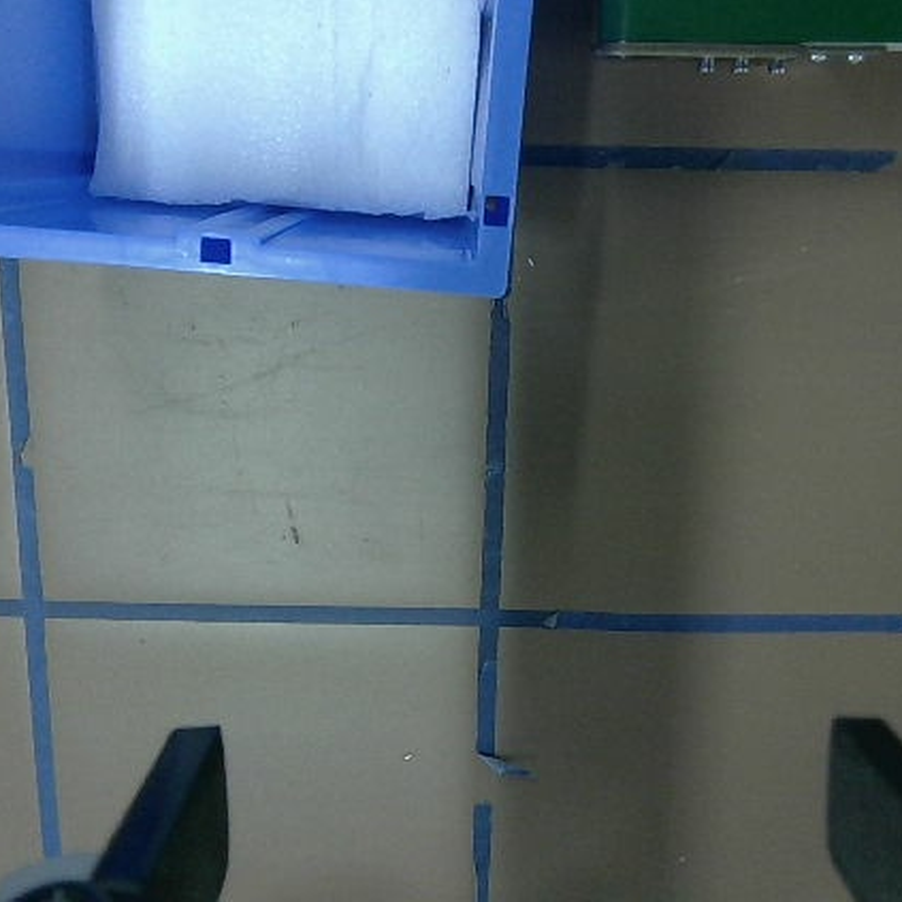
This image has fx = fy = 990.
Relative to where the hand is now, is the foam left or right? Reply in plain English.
For the foam, it's left.
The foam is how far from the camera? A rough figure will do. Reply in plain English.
42 cm or so.
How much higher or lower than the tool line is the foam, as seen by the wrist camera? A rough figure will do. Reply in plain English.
Moving 18 cm up aligns it.
